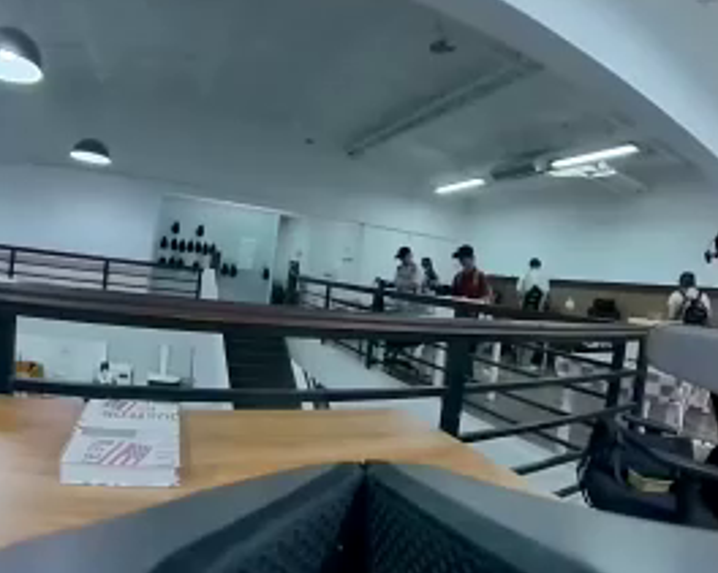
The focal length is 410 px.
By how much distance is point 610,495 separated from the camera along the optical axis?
4.696ft

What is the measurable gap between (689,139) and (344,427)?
10.166 ft

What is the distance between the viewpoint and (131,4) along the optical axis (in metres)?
3.466

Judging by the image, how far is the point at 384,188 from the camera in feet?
23.374

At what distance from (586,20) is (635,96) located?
0.570 m

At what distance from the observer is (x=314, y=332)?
1.126 m

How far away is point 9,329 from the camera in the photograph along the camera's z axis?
33.60 inches

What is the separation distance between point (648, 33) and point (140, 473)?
3342 millimetres

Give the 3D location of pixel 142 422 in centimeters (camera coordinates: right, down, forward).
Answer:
(-39.1, 24.9, 68.5)

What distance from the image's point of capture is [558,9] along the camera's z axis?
1.643m

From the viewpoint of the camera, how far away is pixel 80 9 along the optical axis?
11.359ft

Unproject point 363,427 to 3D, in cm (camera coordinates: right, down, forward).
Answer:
(0.9, 32.5, 92.0)

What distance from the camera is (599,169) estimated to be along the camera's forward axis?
5398mm

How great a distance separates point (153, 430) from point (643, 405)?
2640 mm

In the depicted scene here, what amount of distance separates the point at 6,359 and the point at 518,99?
5727 millimetres

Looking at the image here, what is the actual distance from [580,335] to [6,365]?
2.022 meters

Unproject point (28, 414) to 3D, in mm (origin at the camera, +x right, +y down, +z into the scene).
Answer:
(-647, 256, 672)

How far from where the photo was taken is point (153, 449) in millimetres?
604
